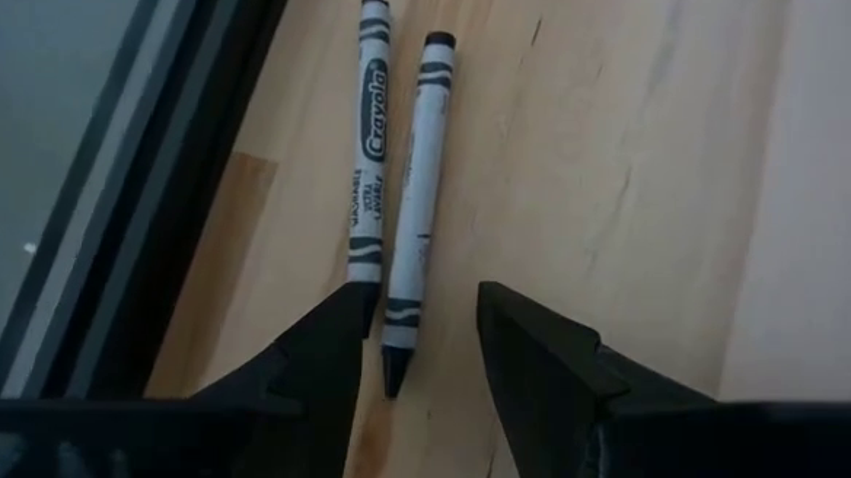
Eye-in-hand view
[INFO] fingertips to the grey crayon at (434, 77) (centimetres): 5.5
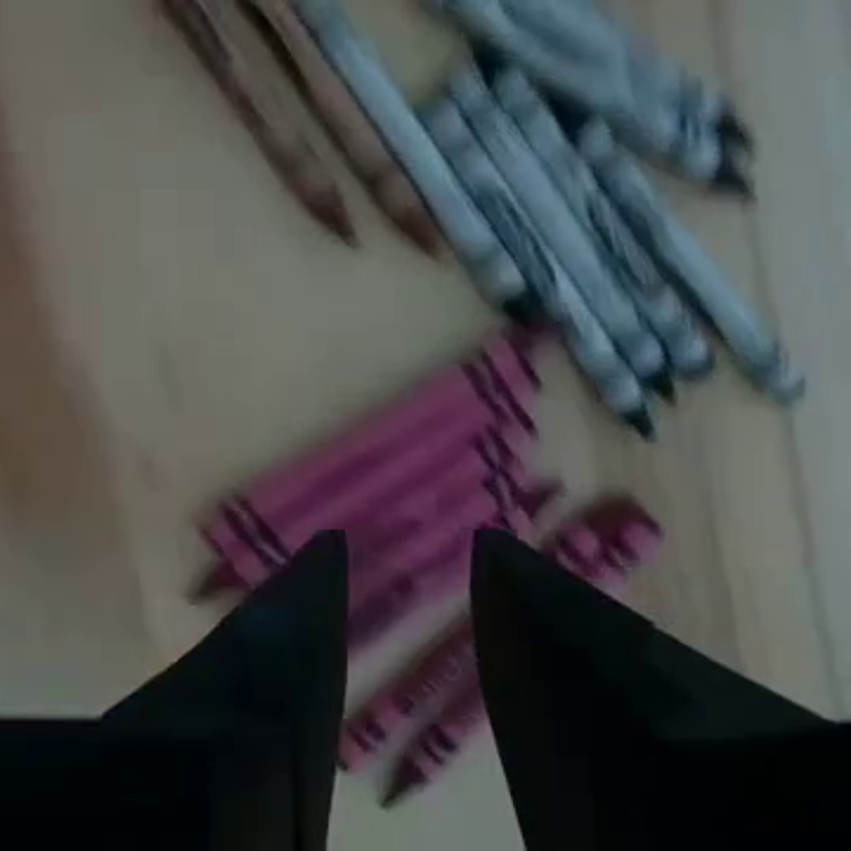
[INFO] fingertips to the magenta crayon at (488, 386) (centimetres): 7.2
